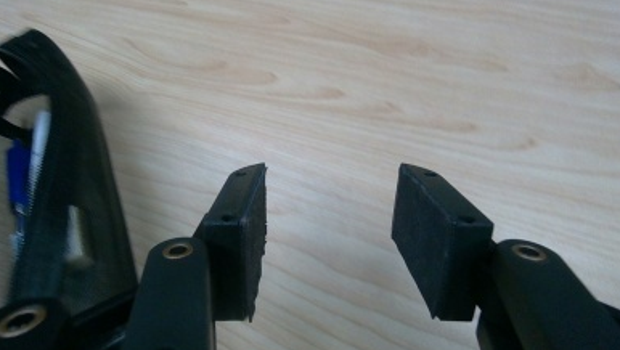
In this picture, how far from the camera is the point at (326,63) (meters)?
0.25 meters
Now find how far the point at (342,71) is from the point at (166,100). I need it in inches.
5 inches
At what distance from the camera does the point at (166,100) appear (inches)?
9 inches
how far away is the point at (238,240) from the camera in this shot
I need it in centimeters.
8 centimeters
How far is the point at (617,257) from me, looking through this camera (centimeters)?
17 centimeters
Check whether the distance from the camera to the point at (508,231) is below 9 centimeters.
no
